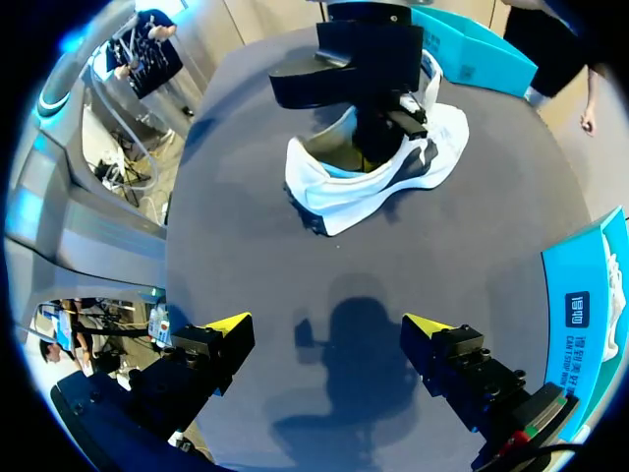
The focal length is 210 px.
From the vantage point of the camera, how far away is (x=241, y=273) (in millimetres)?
264

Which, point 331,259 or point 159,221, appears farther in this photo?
point 159,221

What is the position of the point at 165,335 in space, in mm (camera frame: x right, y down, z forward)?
(-751, 435, 663)

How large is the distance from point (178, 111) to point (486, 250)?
1957 mm

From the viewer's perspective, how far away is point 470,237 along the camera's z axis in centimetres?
23.1

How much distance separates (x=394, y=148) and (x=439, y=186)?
113mm

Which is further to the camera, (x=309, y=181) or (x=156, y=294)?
(x=156, y=294)

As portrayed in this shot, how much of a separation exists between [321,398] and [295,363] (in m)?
0.06

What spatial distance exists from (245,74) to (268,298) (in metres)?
0.60

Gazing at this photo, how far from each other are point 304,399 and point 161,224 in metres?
1.09

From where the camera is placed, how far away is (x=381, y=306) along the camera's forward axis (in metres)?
0.23

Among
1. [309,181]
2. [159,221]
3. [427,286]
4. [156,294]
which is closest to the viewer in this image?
[309,181]

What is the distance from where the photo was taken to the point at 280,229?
0.888 ft

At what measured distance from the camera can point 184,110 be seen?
1.18m

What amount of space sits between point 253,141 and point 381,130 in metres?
0.25

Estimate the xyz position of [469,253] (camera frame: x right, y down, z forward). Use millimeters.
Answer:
(187, 15, 227)

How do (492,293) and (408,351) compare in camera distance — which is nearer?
(408,351)

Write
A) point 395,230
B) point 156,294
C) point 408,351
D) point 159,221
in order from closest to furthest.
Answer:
point 408,351 < point 395,230 < point 156,294 < point 159,221

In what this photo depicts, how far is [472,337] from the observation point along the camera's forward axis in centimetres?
6.2

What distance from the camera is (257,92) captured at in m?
0.37

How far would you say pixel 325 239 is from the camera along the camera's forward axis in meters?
0.26

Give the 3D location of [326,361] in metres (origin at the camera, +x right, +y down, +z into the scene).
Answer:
(-0.001, 0.145, 0.221)

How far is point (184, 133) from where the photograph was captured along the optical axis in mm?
1268
